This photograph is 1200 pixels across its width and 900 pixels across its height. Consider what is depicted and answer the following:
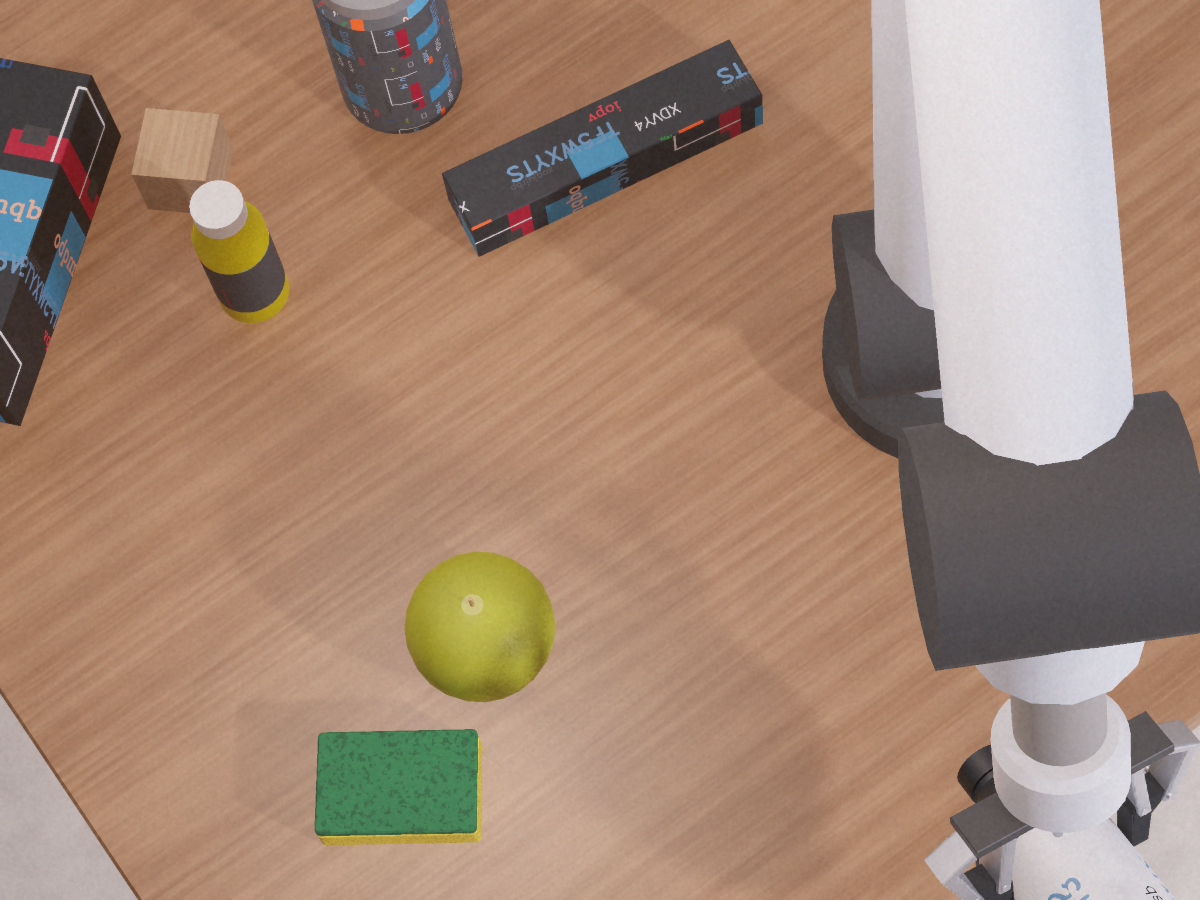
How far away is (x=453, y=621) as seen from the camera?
1.435 m

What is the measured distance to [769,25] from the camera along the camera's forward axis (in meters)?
1.643

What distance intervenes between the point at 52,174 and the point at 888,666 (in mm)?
553

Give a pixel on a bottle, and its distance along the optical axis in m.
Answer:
[237, 253], 1.514 m

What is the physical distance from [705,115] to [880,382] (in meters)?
0.228

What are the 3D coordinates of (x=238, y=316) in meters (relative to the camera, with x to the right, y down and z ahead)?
(-0.212, -0.078, 1.585)

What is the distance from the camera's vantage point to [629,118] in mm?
1583

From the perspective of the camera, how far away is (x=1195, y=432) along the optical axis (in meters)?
1.525

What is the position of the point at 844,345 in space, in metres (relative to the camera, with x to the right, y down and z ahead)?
(0.138, -0.059, 1.522)

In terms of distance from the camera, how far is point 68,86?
1.572 meters

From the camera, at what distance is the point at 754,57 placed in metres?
1.635

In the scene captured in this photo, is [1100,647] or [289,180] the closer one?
[1100,647]

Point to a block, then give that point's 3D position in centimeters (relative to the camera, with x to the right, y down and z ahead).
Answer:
[179, 157], at (-24.7, -17.2, 158.5)

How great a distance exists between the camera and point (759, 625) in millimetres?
1500

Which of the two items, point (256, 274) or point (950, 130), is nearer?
point (950, 130)

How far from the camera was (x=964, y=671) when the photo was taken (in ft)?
4.862

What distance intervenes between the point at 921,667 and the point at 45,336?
546mm

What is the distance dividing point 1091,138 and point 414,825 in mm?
574

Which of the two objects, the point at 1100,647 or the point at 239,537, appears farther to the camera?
the point at 239,537
